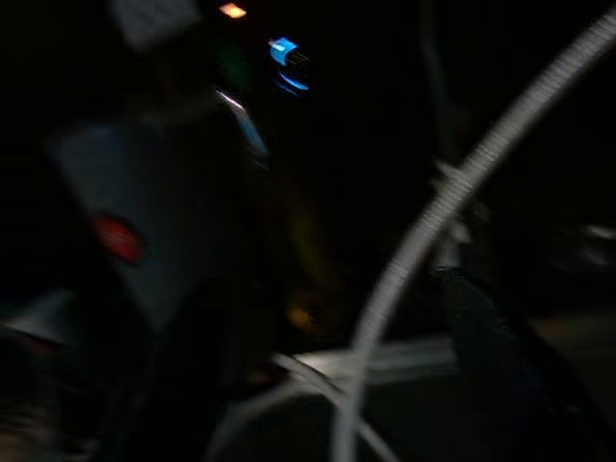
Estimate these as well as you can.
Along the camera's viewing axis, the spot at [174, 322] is 0.08 metres out.
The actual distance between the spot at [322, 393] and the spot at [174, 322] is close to 0.34 metres.
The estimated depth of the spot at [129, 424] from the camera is 0.06 metres.
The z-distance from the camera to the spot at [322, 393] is 0.38 metres.
